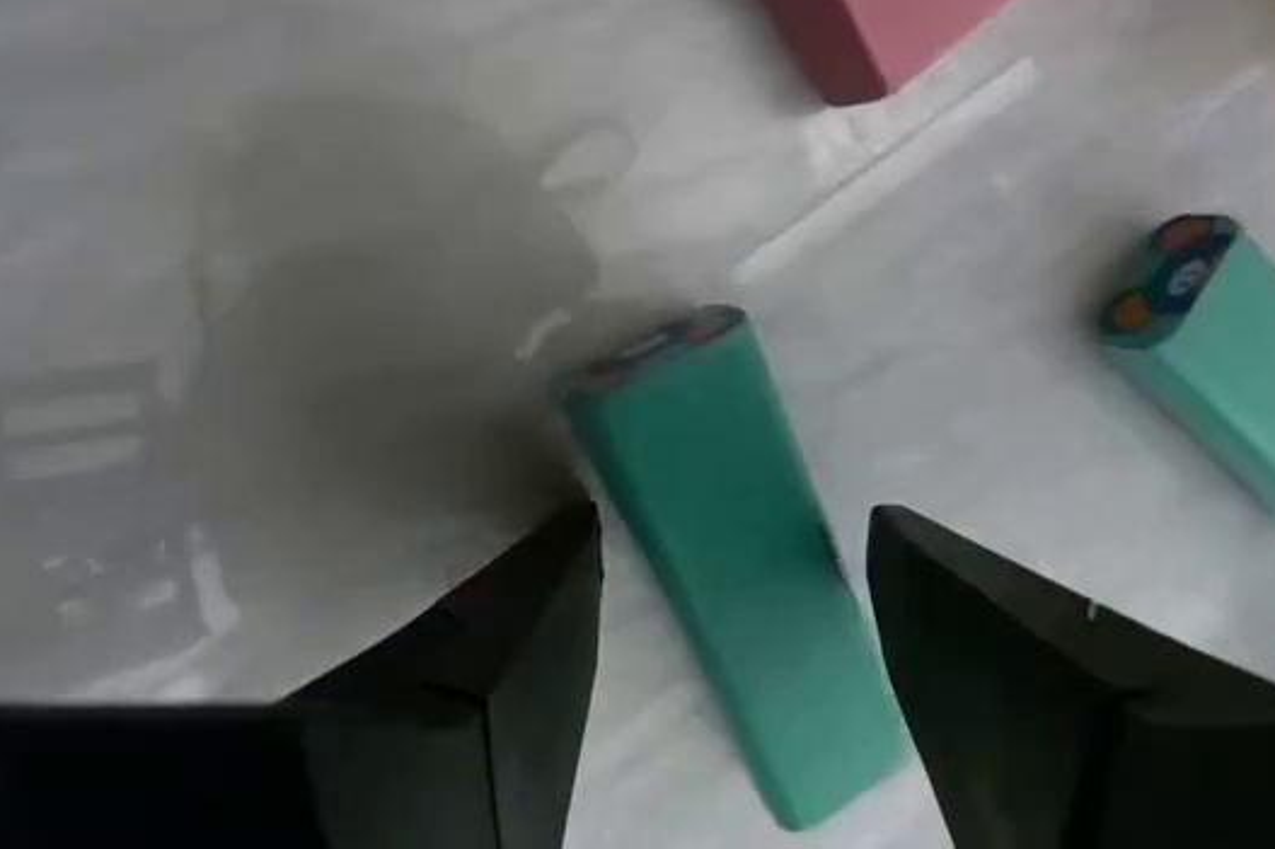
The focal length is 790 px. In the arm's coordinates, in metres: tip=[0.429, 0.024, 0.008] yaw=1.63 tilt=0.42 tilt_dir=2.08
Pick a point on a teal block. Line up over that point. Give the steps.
Teal block: at (727, 591)
Spot straight below the gripper: (725, 549)
Error right in the picture ≈ -0.003 m
Error up in the picture ≈ -0.003 m
Picture right, in the arm's axes = (cos(yaw), sin(yaw)) = (cos(1.63), sin(1.63)) = (-0.059, 0.998)
Picture up, in the arm's axes = (-sin(yaw), cos(yaw)) = (-0.998, -0.059)
Move = error right · picture right + error up · picture up = -0.003 · (-0.059, 0.998) + (-0.003) · (-0.998, -0.059) = (0.003, -0.003) m
Goal = tip + move = (0.429, 0.024) + (0.003, -0.003) = (0.432, 0.021) m
Distance to move = √(0.003² + (-0.003)²) = 0.004 m
Lined up already (within 0.02 m)? 0.004 < 0.02, so yes
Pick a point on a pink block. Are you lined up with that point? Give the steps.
Pink block: at (891, 22)
Spot straight below the gripper: (725, 549)
Error right in the picture ≈ 0.017 m
Error up in the picture ≈ 0.067 m
Picture right, in the arm's axes = (cos(yaw), sin(yaw)) = (cos(1.63), sin(1.63)) = (-0.059, 0.998)
Picture up, in the arm's axes = (-sin(yaw), cos(yaw)) = (-0.998, -0.059)
Move = error right · picture right + error up · picture up = 0.017 · (-0.059, 0.998) + 0.067 · (-0.998, -0.059) = (-0.068, 0.013) m
Goal = tip + move = (0.429, 0.024) + (-0.068, 0.013) = (0.361, 0.037) m
Distance to move = √((-0.068)² + 0.013²) = 0.069 m
Lined up (within 0.02 m)? 0.069 ≥ 0.02, so no
